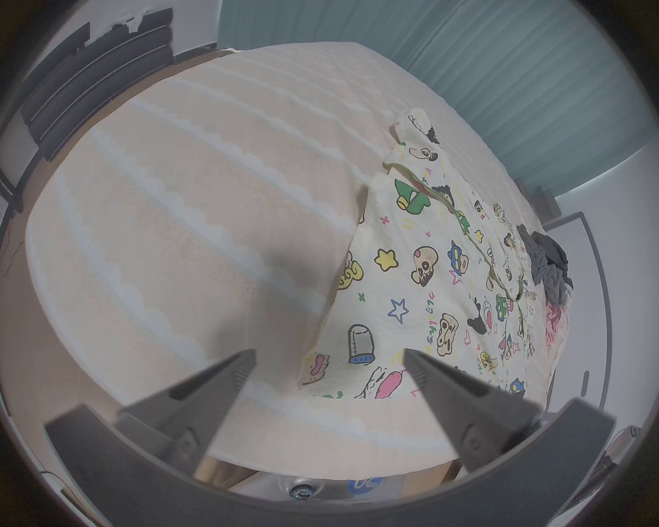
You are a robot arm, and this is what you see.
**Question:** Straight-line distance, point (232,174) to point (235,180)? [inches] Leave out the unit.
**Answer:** 0.3

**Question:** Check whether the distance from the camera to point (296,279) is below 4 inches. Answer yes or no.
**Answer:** no

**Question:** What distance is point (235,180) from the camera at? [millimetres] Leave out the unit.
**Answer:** 142

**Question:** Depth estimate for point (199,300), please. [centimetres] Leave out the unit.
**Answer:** 10.8

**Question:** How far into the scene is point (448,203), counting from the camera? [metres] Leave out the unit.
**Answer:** 0.211

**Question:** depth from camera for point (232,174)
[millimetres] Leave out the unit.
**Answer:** 143

